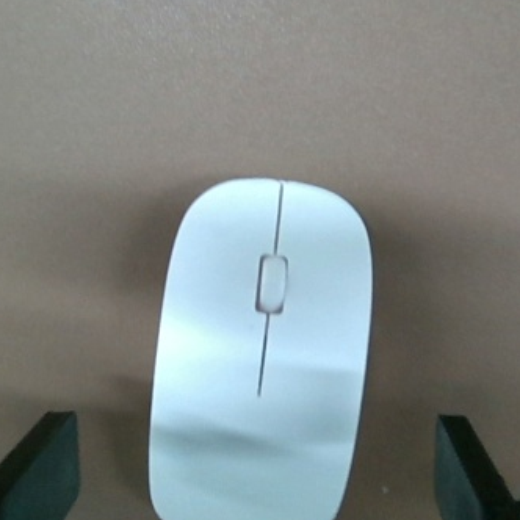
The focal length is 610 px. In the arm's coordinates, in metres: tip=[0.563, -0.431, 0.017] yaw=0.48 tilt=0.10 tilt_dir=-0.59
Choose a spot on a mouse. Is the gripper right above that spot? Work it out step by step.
Mouse: pixel (265, 321)
Spot straight below the gripper: (258, 421)
Offset right in the image ≈ 0.003 m
Offset up in the image ≈ 0.028 m
Image right, in the arm's axes = (cos(yaw), sin(yaw)) = (cos(0.48), sin(0.48)) = (0.887, 0.462)
Image up, in the arm's axes = (-sin(yaw), cos(yaw)) = (-0.462, 0.887)
Move = offset right × image right + offset up × image up = 0.003 × (0.887, 0.462) + 0.028 × (-0.462, 0.887) = (-0.010, 0.026) m
Target = tip + move = (0.563, -0.431) + (-0.010, 0.026) = (0.553, -0.405) m
Distance to move = √((-0.010)² + 0.026²) = 0.028 m
Lined up (within 0.02 m)? 0.028 ≥ 0.02, so no
